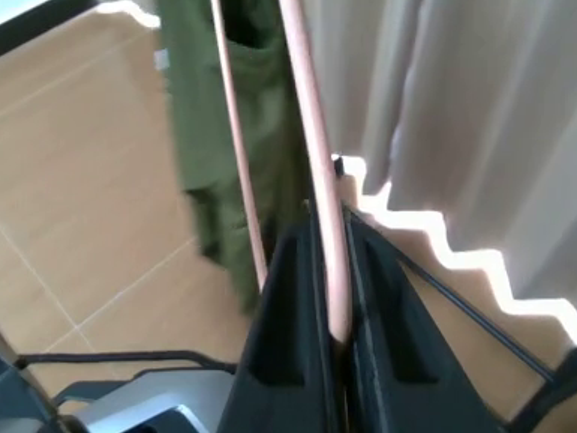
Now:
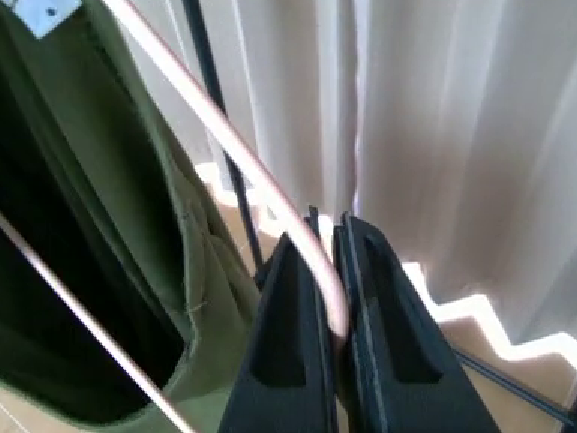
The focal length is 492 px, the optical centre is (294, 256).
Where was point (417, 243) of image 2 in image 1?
[442, 196]
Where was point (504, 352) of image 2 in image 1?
[505, 305]
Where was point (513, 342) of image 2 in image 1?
[515, 296]
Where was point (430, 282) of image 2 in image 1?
[451, 232]
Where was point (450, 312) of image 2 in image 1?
[464, 262]
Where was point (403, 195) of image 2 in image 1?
[442, 136]
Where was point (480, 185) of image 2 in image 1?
[516, 133]
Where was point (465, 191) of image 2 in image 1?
[500, 138]
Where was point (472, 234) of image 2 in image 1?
[499, 185]
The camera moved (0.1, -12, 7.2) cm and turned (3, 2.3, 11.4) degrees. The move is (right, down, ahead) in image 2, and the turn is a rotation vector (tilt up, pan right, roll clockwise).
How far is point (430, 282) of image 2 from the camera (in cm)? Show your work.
In image 1: (451, 232)
Lens distortion: small
Without the rotation = (451, 232) rotated by (-3, -2.3, -11.4) degrees = (424, 230)
Parallax in y = 230 - 282 = -52 px
Pixels from centre = 230 - 256 = -26 px
Depth = (focal length * move down - pixels from centre * move ahead) / parallax = (492 * (-12) - (-26) * 7.2) / (-52) = (-5904 - (-187.2)) / (-52) = -5716.8 / (-52) = 109.9 cm
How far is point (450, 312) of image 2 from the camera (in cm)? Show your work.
In image 1: (464, 262)
Lens distortion: small
Without the rotation = (464, 262) rotated by (-3, -2.3, -11.4) degrees = (443, 256)
Parallax in y = 256 - 312 = -56 px
Pixels from centre = 256 - 256 = 0 px
Depth = (focal length * move down - pixels from centre * move ahead) / parallax = (492 * (-12) - 0 * 7.2) / (-56) = (-5904 - 0) / (-56) = -5904 / (-56) = 105.4 cm
